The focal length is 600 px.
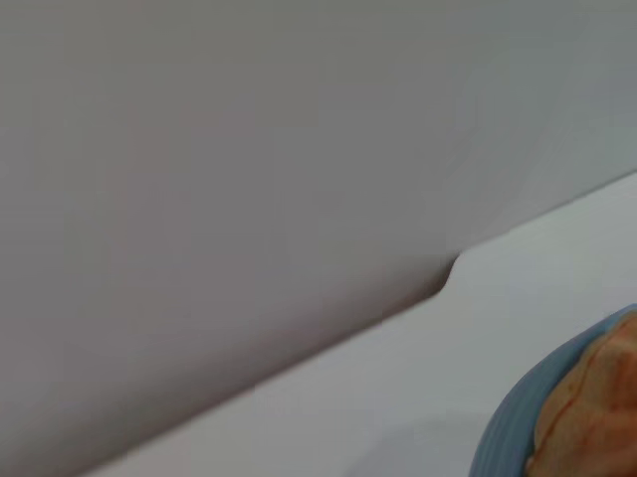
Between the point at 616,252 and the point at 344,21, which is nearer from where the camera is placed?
the point at 344,21

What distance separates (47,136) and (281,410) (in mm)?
194

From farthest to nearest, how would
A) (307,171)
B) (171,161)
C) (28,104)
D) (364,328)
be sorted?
(364,328)
(307,171)
(171,161)
(28,104)

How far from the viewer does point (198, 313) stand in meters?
0.319

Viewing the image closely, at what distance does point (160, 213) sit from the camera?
0.267 metres

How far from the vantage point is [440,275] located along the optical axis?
44.7 centimetres

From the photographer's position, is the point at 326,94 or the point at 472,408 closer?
the point at 326,94

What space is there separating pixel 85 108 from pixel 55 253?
0.210 ft

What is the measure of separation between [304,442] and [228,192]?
0.142 metres

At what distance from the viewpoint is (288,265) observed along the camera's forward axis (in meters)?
0.339

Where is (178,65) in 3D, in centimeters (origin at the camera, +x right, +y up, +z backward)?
(-5.1, 6.7, -23.2)

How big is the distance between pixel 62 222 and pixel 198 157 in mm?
61

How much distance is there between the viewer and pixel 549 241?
46.7 centimetres

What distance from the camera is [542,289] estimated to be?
426mm

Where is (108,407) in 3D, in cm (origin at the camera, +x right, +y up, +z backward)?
(-10.6, -8.7, -31.9)

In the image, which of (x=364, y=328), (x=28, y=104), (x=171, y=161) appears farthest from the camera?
(x=364, y=328)

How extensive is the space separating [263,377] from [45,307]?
0.159 metres

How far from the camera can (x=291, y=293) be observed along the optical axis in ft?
1.162

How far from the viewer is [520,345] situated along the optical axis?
15.21 inches

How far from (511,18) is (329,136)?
0.391 ft

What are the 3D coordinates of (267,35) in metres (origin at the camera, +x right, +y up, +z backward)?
(-0.018, 0.083, -0.246)

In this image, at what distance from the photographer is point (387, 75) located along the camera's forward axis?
297mm
